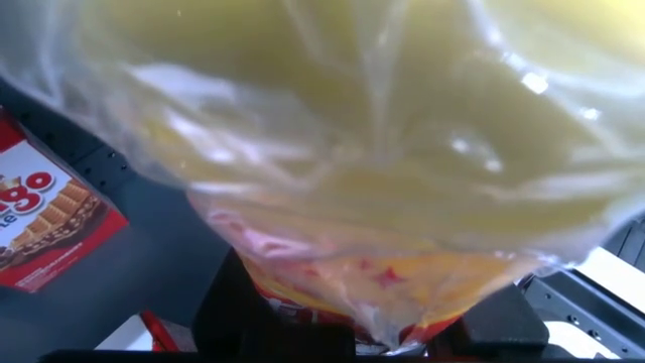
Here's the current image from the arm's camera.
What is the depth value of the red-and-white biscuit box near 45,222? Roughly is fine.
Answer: roughly 26 centimeters
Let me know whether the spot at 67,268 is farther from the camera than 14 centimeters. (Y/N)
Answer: Y
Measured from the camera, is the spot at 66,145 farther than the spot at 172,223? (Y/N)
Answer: N
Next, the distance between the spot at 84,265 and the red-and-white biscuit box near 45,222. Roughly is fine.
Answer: roughly 7 centimeters
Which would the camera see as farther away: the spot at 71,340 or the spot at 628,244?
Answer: the spot at 628,244
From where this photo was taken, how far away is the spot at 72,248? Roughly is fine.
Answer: roughly 29 centimeters
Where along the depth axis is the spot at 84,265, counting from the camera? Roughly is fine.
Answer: roughly 31 centimeters
